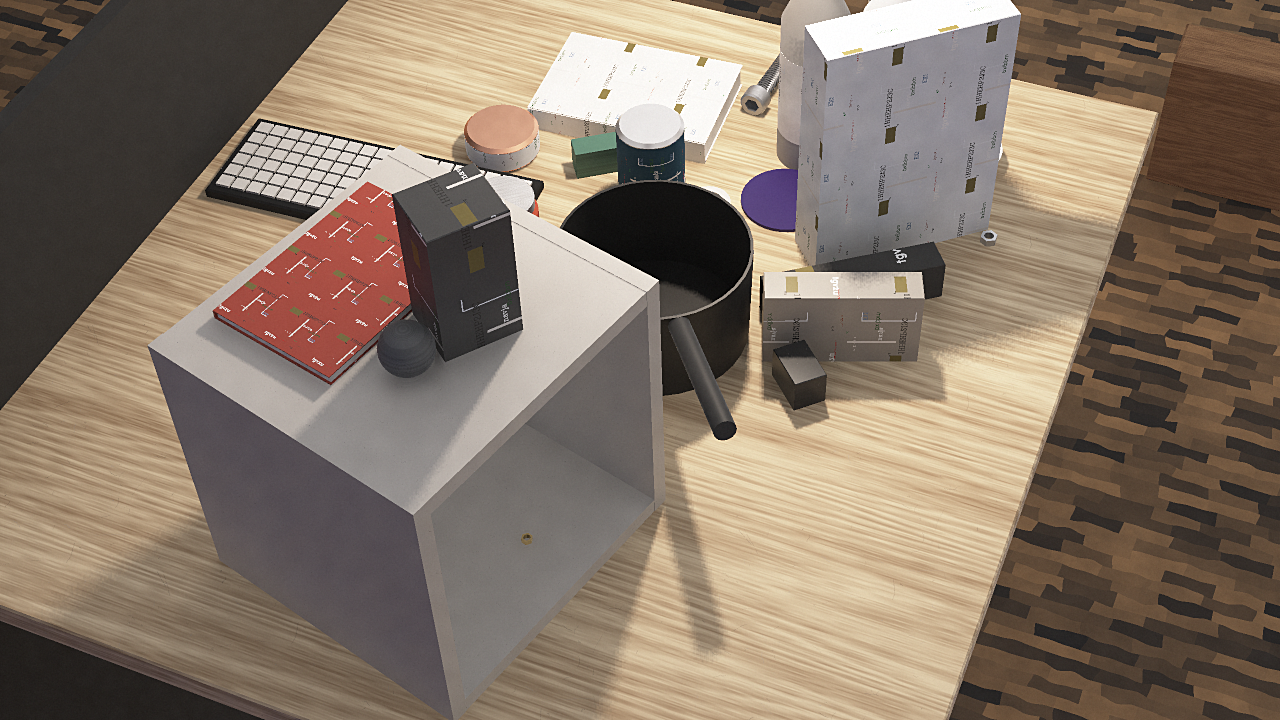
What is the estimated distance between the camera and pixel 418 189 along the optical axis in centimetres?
141.8

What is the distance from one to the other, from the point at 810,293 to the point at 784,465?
172 millimetres

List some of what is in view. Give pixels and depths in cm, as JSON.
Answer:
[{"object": "box", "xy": [459, 260], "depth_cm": 140.9}, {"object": "book", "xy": [328, 289], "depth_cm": 152.4}]

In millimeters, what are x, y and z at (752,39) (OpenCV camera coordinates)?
(137, -390, 2226)

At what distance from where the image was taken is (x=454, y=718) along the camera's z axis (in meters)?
1.591

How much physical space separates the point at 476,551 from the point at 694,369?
10.39 inches

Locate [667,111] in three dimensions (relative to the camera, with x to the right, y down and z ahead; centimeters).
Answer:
(3.0, -26.8, 197.1)

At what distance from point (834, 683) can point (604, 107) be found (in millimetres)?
785

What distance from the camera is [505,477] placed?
175.7cm

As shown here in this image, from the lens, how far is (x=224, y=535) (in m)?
1.669

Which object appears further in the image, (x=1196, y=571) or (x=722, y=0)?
(x=722, y=0)

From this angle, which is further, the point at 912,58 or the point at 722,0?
the point at 722,0

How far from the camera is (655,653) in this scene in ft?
5.374

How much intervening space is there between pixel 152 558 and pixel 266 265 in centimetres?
34.5

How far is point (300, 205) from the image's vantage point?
2.029 metres

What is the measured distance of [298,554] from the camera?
1.579 m

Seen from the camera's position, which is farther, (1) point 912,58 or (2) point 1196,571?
(2) point 1196,571

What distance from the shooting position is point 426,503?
138.3 centimetres
